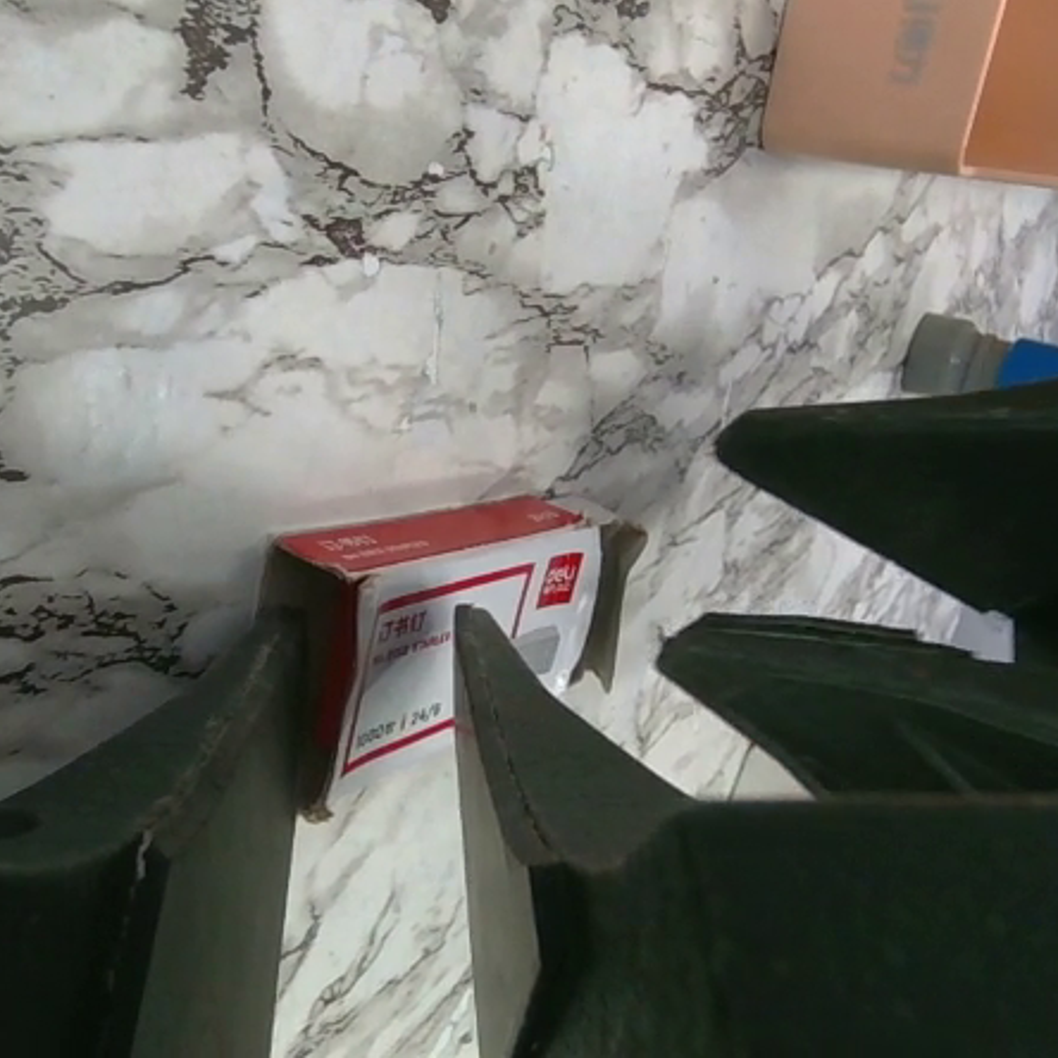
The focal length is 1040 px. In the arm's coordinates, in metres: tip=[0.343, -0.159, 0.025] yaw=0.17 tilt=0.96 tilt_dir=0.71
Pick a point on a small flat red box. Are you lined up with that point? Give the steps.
Small flat red box: at (527, 594)
Going straight down, the gripper lands at: (376, 628)
Error right in the image ≈ 0.033 m
Error up in the image ≈ -0.007 m (measured parallel to the ground, though from here the point appears above the landing spot)
Image right, in the arm's axes = (cos(yaw), sin(yaw)) = (cos(0.17), sin(0.17)) = (0.986, 0.169)
Image up, in the arm's axes = (-sin(yaw), cos(yaw)) = (-0.169, 0.986)
Move = error right * image right + error up * image up = 0.033 * (0.986, 0.169) + (-0.007) * (-0.169, 0.986) = (0.034, -0.001) m
Goal = tip + move = (0.343, -0.159) + (0.034, -0.001) = (0.377, -0.160) m
Length of the move = sqrt(0.034^2 + (-0.001)^2) = 0.034 m
Lined up (within 0.02 m)? 0.034 >= 0.02, so no
